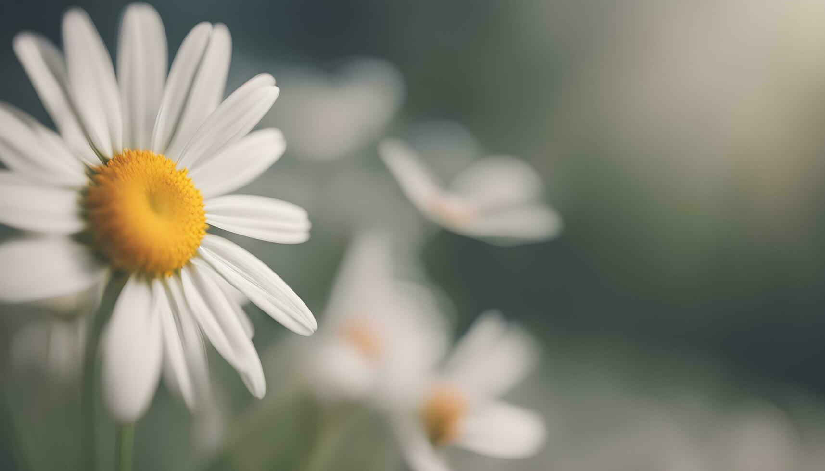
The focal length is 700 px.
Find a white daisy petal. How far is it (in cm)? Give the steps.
Position in the image: (92, 81)
Endpoints: (72, 7), (110, 156)
Size in the image = √((110 − 72)² + (156 − 7)²) = 154 px
Physical size ≈ 1.6 cm
Depth = focal length × physical size ÷ size in the image = 700 × 1.6 ÷ 154 = 7.3 cm
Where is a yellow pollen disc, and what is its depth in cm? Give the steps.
Position in the image: (144, 214)
Endpoints: (109, 161), (181, 266)
Size in the image = √((181 − 109)² + (266 − 161)²) = 127 px
Physical size ≈ 1.3 cm
Depth = focal length × physical size ÷ size in the image = 700 × 1.3 ÷ 127 = 7.2 cm
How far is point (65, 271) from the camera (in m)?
0.066
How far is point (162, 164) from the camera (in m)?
0.076
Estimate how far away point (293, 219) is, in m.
0.082
